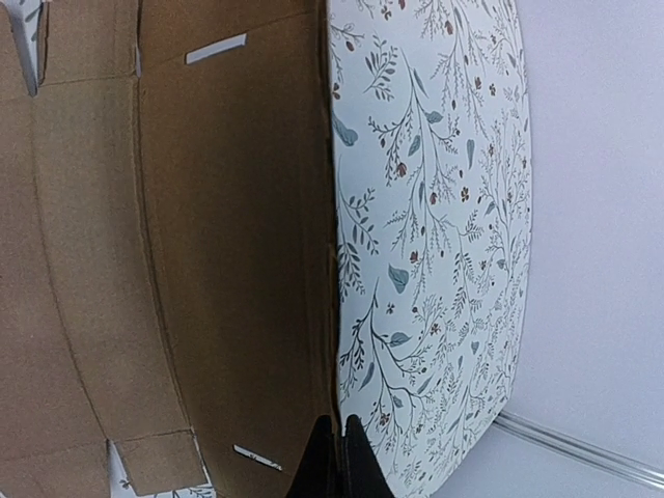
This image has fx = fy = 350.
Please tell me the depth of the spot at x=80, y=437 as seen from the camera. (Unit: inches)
6.2 in from the camera.
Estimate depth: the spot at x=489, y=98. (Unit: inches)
Around 14.1 in.
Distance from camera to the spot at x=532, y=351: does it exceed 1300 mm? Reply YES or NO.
NO.
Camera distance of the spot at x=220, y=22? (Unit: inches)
Its depth is about 4.9 in.
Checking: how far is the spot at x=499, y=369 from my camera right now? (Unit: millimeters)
The camera is 545 mm from the spot at x=499, y=369.
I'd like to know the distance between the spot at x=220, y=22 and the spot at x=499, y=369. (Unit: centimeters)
That's roughly 62.1 cm.
